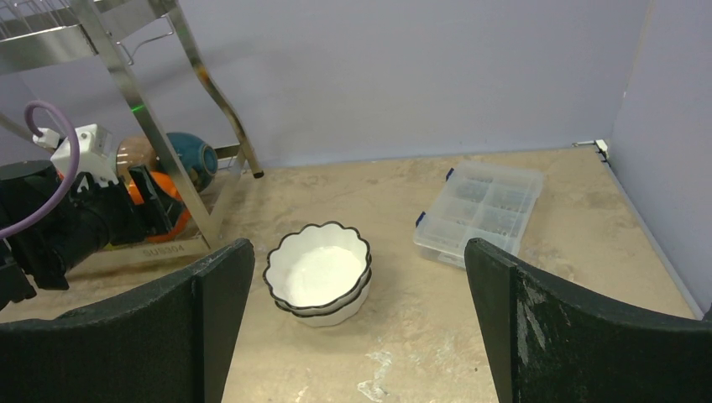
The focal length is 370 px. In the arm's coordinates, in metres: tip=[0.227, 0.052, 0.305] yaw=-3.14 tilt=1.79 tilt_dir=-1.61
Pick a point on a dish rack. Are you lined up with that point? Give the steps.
Dish rack: at (55, 31)
Where the gripper would land if lowered vertically: below the picture
Error right in the picture ≈ -0.298 m
Error up in the picture ≈ 0.284 m
Picture right, in the arm's axes = (cos(yaw), sin(yaw)) = (cos(-3.14), sin(-3.14)) = (-1.000, -0.002)
Picture up, in the arm's axes = (-sin(yaw), cos(yaw)) = (0.002, -1.000)
Move = error right · picture right + error up · picture up = -0.298 · (-1.000, -0.002) + 0.284 · (0.002, -1.000) = (0.299, -0.283) m
Target = tip + move = (0.227, 0.052) + (0.299, -0.283) = (0.526, -0.231) m
Distance to move = √(0.299² + (-0.283)²) = 0.412 m
Lined up (within 0.02 m)? 0.412 ≥ 0.02, so no
